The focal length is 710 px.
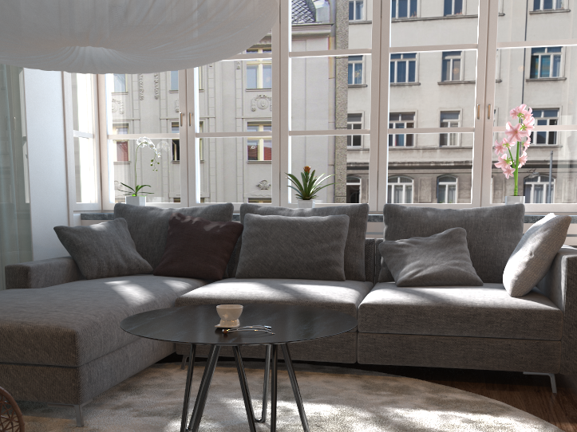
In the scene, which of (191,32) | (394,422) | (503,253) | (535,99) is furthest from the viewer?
(535,99)

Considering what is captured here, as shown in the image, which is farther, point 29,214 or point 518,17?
point 518,17

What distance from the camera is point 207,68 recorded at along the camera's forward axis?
63.7m

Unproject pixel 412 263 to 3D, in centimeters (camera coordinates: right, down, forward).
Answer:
(69, 26, 391)

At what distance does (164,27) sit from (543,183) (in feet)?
183

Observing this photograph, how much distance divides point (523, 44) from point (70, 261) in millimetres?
3169

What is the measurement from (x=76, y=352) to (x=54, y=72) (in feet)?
8.68

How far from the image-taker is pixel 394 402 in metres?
3.07

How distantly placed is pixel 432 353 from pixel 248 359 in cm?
112

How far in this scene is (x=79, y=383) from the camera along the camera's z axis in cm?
271

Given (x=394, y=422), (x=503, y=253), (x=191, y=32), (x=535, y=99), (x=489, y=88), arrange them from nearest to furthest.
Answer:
(x=191, y=32) → (x=394, y=422) → (x=503, y=253) → (x=489, y=88) → (x=535, y=99)

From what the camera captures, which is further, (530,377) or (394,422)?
(530,377)

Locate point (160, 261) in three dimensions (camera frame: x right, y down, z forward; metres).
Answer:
(-0.80, 0.29, 4.39)

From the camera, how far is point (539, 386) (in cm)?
339

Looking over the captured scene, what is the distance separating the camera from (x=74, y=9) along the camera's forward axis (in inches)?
90.3

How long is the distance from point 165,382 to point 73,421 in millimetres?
660

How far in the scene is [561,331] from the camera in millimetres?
3243

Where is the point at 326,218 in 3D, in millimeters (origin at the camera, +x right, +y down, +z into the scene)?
(229, 19, 4267)

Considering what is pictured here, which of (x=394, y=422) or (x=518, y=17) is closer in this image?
(x=394, y=422)

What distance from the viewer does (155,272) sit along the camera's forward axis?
14.2 feet

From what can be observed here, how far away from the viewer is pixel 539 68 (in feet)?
180

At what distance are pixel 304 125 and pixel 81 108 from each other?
2609 cm

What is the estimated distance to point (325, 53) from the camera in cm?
499
